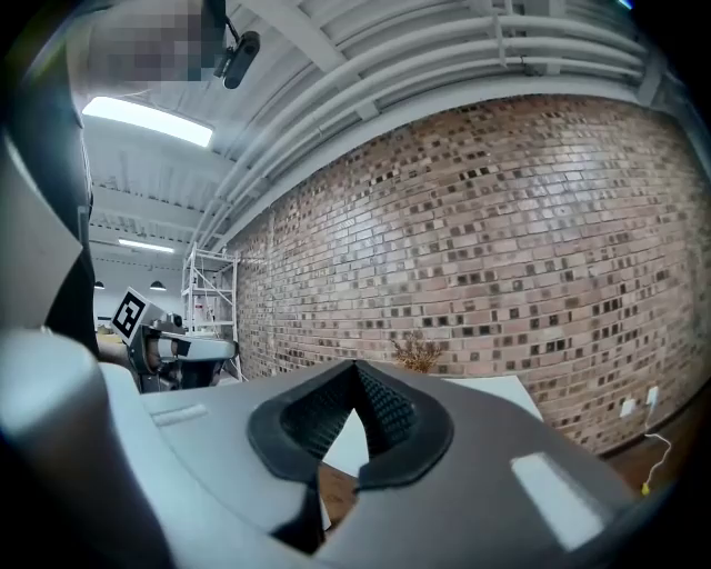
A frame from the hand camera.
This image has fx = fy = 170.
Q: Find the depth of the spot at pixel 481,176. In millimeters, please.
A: 672
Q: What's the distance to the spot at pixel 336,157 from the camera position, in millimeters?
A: 1240
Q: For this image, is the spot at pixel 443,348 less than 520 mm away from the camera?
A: Nope
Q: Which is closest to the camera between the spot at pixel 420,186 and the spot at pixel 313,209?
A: spot at pixel 420,186
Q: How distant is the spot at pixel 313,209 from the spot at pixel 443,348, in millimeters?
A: 1333
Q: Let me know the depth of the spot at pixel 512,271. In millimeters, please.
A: 587
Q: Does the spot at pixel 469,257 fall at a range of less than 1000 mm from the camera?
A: Yep
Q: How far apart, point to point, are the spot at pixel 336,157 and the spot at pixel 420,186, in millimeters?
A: 834
